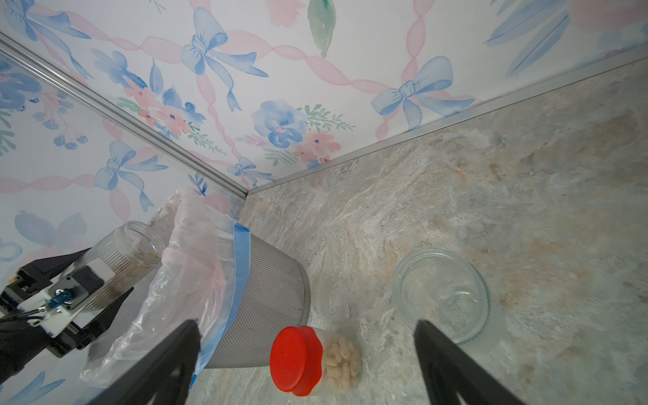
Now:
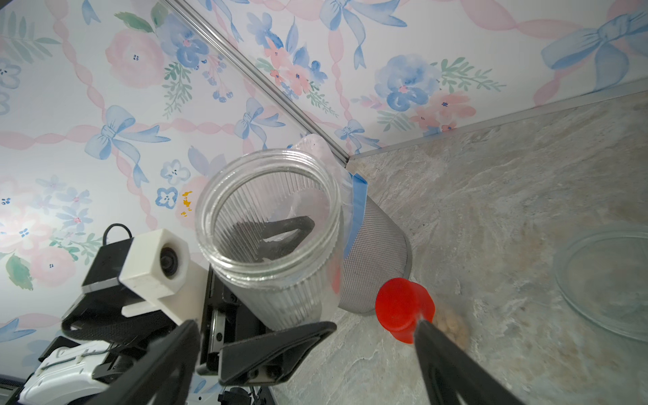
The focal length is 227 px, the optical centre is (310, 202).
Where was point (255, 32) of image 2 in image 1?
[108, 70]
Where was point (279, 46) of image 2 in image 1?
[143, 86]
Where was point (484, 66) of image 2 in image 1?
[338, 111]
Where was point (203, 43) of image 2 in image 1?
[30, 78]
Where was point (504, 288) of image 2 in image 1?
[378, 302]
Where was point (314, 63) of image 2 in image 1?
[187, 104]
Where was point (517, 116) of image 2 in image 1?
[369, 150]
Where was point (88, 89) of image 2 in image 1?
out of view
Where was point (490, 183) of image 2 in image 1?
[359, 208]
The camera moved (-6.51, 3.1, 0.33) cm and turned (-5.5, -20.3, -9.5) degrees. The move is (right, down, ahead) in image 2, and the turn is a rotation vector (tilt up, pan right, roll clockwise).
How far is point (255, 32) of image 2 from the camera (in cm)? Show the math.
Same point in image 1: (108, 70)
Lens distortion: small, but non-square pixels can throw off triangulation
Depth by eye: about 65.6 cm
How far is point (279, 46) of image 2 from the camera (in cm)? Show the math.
Same point in image 1: (143, 86)
Lens distortion: small, but non-square pixels can throw off triangulation
Depth by eye: about 65.1 cm
